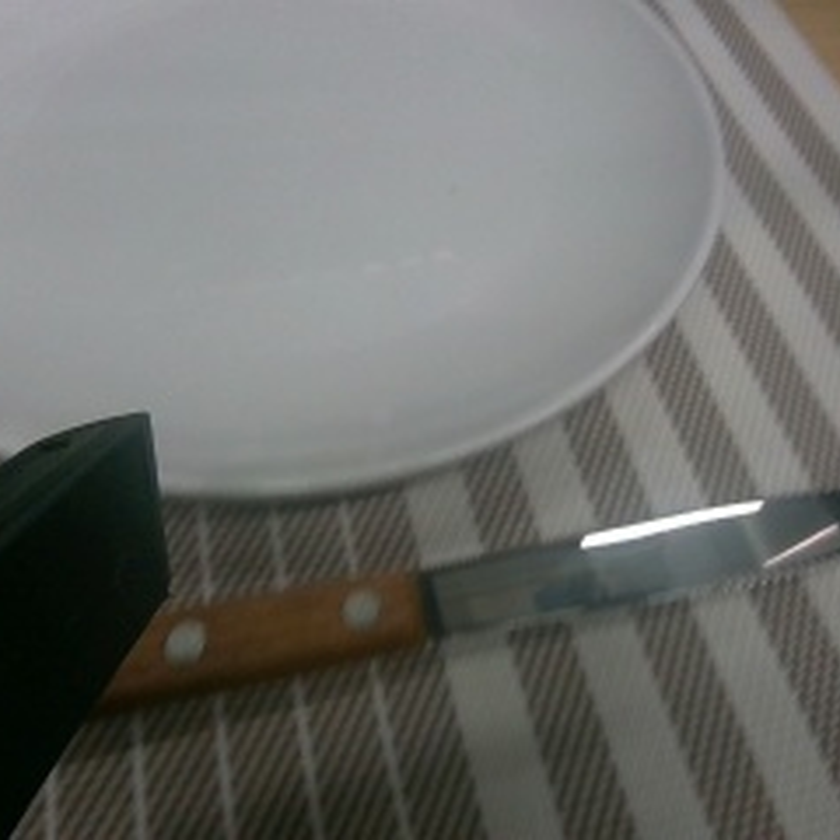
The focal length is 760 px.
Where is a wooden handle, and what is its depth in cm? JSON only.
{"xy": [250, 638], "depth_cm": 11.7}
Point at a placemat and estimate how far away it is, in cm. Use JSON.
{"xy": [761, 708], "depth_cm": 12.7}
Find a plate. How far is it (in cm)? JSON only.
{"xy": [313, 225], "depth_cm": 17.5}
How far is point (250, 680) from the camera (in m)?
0.117
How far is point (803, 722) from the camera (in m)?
0.126
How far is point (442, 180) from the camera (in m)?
0.185
